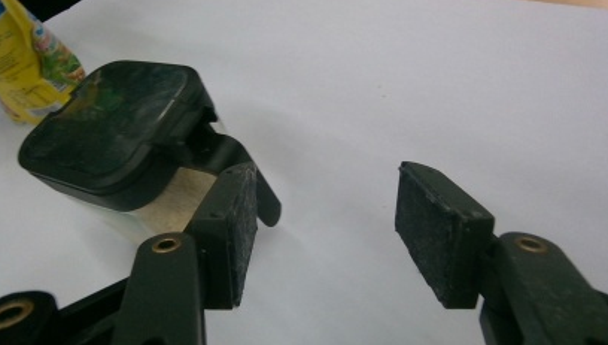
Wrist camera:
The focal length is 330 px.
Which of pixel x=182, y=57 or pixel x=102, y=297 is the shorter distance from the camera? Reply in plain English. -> Pixel x=102, y=297, it seems.
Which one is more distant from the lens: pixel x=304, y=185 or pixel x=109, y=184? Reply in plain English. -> Probably pixel x=304, y=185.
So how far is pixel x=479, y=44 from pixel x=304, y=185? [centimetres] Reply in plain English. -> The distance is about 18.0 centimeters.
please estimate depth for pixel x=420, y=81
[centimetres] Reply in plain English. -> 24.1 centimeters from the camera.
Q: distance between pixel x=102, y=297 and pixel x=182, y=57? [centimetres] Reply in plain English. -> Somewhere around 32.0 centimeters.
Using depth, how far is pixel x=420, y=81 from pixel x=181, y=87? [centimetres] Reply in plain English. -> Straight line: 17.4 centimeters.
